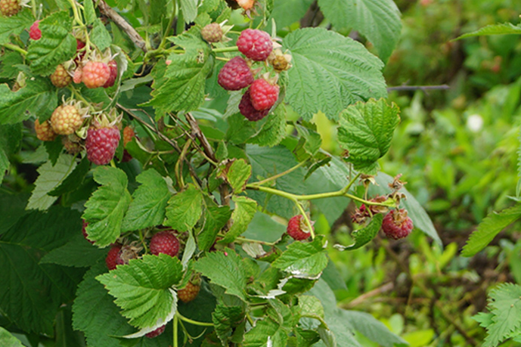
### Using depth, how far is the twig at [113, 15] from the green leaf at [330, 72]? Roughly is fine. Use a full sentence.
The 3D distance between the twig at [113, 15] and the green leaf at [330, 72] comes to 12 cm.

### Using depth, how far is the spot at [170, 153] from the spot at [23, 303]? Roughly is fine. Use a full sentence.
The 3D distance between the spot at [170, 153] and the spot at [23, 303] comes to 16 cm.

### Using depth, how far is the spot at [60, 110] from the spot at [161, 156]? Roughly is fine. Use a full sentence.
The 3D distance between the spot at [60, 110] and the spot at [161, 156] comes to 7 cm.

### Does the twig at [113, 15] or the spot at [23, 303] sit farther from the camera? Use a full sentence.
Comparing the spot at [23, 303] and the twig at [113, 15], the more distant object is the spot at [23, 303].

